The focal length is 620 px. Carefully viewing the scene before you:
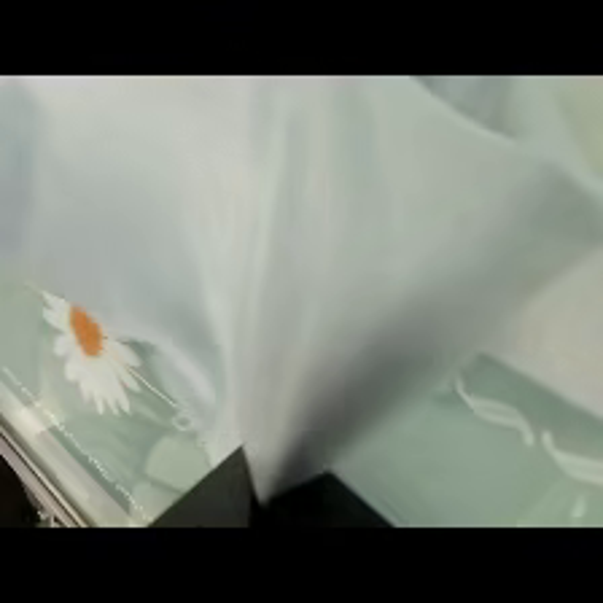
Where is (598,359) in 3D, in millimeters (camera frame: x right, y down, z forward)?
(109, 8, 200)

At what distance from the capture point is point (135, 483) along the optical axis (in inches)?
18.58

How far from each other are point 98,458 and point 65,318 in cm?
12.6

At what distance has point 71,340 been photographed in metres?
0.460

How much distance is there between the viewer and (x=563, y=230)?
19.1cm

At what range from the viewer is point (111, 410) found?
457 mm

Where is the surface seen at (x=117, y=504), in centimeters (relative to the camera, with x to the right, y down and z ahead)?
(-11.9, 14.0, 50.8)

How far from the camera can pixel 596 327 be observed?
0.644 ft

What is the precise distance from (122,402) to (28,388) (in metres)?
0.168

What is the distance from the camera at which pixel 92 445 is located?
503 millimetres

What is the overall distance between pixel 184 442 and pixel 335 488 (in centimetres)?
25.4

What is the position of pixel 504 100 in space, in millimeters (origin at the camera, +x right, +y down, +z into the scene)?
(73, -71, 186)

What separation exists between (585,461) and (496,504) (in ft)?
0.133

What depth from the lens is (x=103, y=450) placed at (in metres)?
0.492

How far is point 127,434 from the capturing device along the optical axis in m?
0.451

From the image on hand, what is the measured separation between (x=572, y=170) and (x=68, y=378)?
0.405m

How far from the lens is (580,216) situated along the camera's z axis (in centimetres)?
18.7
